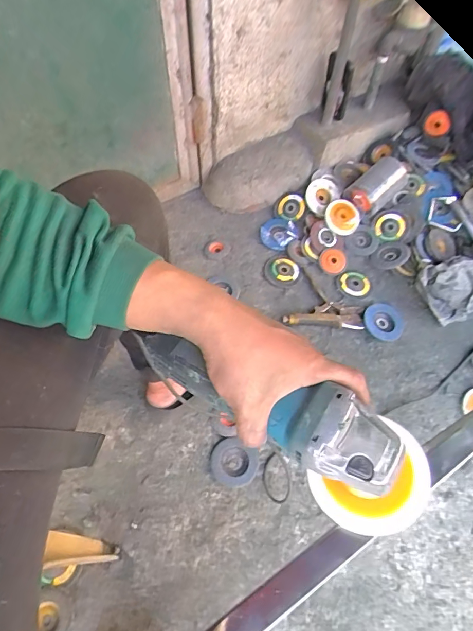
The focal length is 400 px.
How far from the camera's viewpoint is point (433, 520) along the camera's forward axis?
0.756 m

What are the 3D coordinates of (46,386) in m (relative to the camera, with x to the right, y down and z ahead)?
(-0.160, 0.060, 0.336)

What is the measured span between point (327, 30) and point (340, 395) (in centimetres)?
104.7

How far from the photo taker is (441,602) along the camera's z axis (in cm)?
68.8

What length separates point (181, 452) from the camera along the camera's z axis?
0.802 metres

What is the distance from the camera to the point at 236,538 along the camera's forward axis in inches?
28.75

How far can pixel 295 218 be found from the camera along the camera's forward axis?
3.558 feet

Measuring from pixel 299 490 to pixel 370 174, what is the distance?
2.639 ft

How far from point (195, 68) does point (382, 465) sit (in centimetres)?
87.6

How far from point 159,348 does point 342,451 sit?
185mm

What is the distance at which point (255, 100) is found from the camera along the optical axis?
1000 millimetres

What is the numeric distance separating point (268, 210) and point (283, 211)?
0.044m

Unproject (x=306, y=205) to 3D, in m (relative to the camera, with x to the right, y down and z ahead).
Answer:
(0.190, -0.298, 1.085)

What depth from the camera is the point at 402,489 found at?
1.090 ft

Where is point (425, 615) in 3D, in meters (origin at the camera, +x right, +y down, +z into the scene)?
(0.320, 0.508, 0.680)

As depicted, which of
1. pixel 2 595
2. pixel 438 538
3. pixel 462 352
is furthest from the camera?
pixel 462 352

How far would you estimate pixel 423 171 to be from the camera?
112.1 cm

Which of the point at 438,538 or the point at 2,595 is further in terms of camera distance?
the point at 438,538

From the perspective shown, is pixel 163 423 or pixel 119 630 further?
pixel 163 423

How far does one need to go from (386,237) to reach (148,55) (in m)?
0.704

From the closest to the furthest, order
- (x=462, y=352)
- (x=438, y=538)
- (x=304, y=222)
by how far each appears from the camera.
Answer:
(x=438, y=538) < (x=462, y=352) < (x=304, y=222)

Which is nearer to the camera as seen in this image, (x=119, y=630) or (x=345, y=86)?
(x=119, y=630)

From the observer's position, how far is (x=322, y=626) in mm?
668
